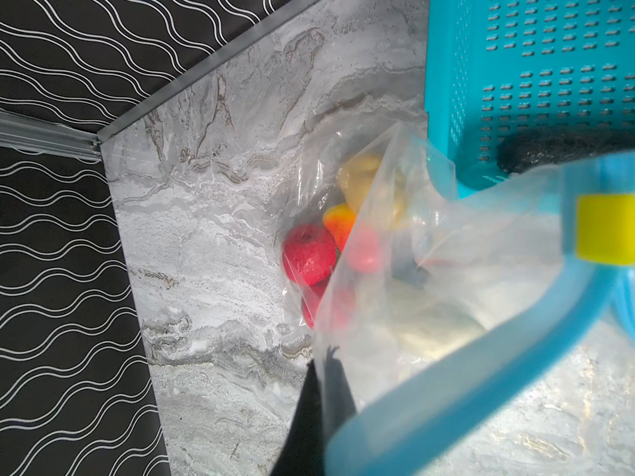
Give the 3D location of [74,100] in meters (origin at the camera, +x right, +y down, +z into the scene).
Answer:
(-0.369, -0.197, 0.412)

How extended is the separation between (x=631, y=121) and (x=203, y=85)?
18.60 inches

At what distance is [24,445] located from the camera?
362 millimetres

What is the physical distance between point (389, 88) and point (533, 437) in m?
0.358

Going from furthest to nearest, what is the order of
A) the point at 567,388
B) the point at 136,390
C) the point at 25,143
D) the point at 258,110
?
1. the point at 136,390
2. the point at 25,143
3. the point at 258,110
4. the point at 567,388

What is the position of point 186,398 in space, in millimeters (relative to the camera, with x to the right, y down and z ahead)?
(-194, 224, 421)

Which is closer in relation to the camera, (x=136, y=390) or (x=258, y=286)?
(x=258, y=286)

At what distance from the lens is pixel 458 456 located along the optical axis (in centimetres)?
28.4

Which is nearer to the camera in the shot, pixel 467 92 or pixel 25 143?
pixel 467 92

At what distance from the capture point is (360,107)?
29.5 cm

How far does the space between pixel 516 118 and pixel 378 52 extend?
0.155 metres

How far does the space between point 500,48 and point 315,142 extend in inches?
8.04

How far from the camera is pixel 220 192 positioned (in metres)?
0.374

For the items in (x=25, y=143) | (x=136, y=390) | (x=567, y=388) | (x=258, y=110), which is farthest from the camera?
(x=136, y=390)

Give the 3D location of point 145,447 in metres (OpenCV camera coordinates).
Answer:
(-0.287, 0.328, 0.480)

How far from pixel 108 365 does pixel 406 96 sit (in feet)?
1.899

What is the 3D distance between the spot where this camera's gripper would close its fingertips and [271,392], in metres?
0.311

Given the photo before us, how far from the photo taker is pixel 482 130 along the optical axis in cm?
25.1

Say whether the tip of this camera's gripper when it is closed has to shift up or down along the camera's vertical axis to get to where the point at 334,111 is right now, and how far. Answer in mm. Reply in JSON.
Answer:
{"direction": "up", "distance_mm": 186}

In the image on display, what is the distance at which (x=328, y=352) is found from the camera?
0.182 m

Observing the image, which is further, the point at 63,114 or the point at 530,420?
the point at 63,114

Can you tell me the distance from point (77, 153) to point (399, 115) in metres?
0.551

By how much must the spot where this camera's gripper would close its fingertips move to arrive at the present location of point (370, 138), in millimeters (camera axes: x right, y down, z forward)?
(57, -151, 196)

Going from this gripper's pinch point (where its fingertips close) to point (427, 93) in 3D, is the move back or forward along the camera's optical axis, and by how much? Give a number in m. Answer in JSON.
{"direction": "forward", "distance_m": 0.079}

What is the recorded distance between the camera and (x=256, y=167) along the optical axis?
0.350 metres

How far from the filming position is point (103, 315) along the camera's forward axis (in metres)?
0.469

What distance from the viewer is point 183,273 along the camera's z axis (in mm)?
408
